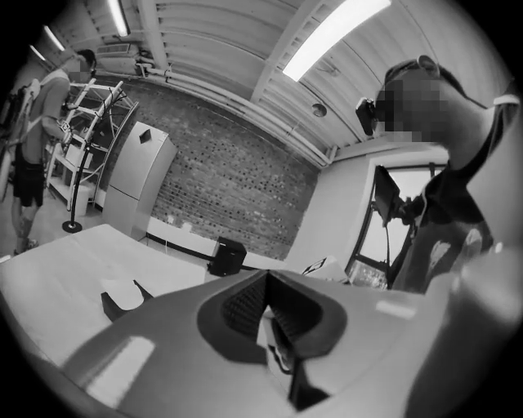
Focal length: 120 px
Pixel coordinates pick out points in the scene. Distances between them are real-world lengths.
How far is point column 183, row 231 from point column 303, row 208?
2.27 meters
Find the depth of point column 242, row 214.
2.08 meters
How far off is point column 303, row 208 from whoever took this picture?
2.49 meters
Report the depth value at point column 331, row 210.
1.97 meters
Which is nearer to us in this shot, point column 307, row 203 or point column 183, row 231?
Point column 183, row 231
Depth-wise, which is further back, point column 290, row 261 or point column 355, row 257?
Point column 290, row 261
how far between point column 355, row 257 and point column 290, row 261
1.23 meters
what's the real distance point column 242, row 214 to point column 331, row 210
1.52 meters
